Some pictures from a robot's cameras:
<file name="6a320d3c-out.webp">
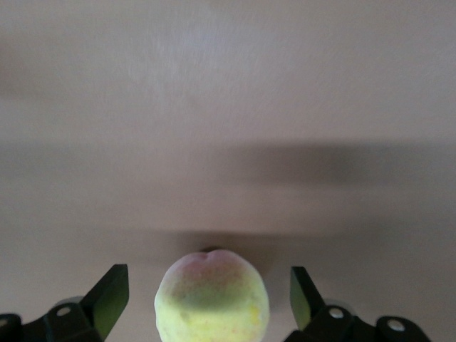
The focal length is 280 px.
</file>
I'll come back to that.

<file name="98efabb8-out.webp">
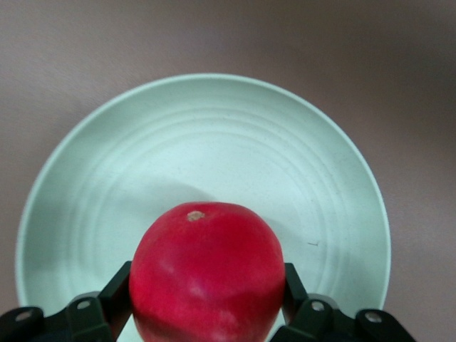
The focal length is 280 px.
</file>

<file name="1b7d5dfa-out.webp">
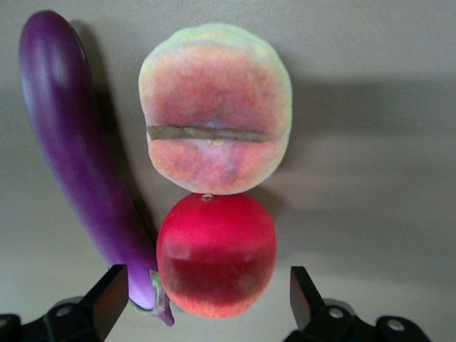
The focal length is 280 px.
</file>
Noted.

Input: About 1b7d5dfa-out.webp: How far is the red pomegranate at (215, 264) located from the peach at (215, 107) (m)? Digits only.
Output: 0.083
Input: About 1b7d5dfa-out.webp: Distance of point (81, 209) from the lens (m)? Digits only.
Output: 0.187
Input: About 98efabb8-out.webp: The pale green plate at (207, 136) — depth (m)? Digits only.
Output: 0.188
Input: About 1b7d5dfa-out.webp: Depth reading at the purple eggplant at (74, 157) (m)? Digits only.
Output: 0.172
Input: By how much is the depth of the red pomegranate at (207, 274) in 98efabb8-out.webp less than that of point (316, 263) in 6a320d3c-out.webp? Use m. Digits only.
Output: 0.107
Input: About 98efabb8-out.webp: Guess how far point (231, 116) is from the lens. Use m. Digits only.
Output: 0.185
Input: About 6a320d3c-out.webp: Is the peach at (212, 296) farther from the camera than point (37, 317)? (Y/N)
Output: N
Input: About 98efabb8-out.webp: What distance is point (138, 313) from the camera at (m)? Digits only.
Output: 0.118
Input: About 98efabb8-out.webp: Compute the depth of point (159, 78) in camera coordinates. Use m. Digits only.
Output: 0.188
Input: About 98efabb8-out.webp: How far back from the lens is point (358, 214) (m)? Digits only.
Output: 0.188
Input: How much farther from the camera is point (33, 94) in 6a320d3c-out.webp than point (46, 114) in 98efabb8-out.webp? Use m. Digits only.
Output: 0.035
